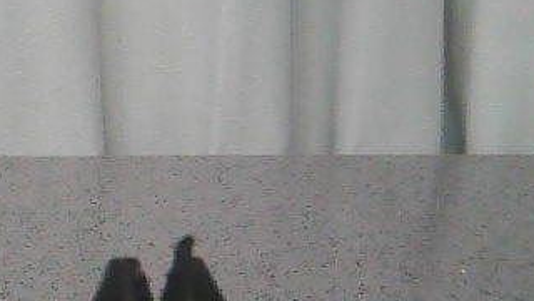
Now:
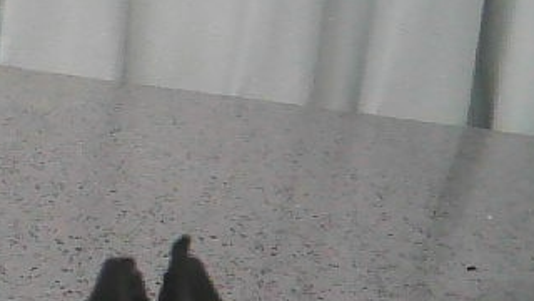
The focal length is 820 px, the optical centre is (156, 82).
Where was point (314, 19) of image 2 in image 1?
[281, 73]
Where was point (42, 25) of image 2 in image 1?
[20, 114]
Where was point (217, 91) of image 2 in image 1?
[197, 151]
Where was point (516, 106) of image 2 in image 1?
[486, 129]
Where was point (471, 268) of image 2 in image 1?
out of view
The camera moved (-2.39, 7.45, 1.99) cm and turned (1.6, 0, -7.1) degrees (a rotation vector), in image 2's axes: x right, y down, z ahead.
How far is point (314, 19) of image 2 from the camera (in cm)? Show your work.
In image 1: (281, 73)
Lens distortion: small
Without the rotation = (281, 73) rotated by (-1.6, 0, 7.1) degrees = (280, 111)
Parallax in y = 111 - 19 = 92 px
Pixels from centre = 111 - 82 = 29 px
Depth = (focal length × move down - pixels from centre × move ahead) / parallax = (820 × 7.45 - 29 × 1.99) / 92 = (6109 - 57.71) / 92 = 6051.29 / 92 = 65.8 cm
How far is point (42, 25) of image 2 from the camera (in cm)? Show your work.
In image 1: (20, 114)
Lens distortion: small
Without the rotation = (20, 114) rotated by (-1.6, 0, 7.1) degrees = (16, 120)
Parallax in y = 120 - 25 = 95 px
Pixels from centre = 120 - 82 = 38 px
Depth = (focal length × move down - pixels from centre × move ahead) / parallax = (820 × 7.45 - 38 × 1.99) / 95 = (6109 - 75.62) / 95 = 6033.38 / 95 = 63.5 cm
